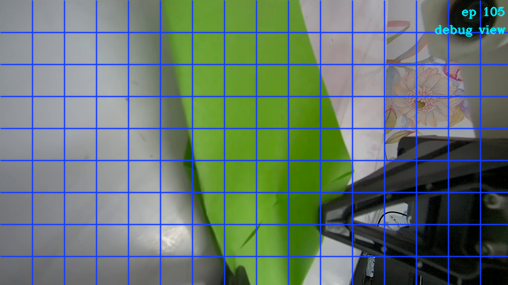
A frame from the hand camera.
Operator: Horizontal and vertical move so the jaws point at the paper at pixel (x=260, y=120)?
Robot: 0 inches right, 3 inches up
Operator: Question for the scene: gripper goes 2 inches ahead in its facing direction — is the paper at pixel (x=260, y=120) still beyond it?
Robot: no
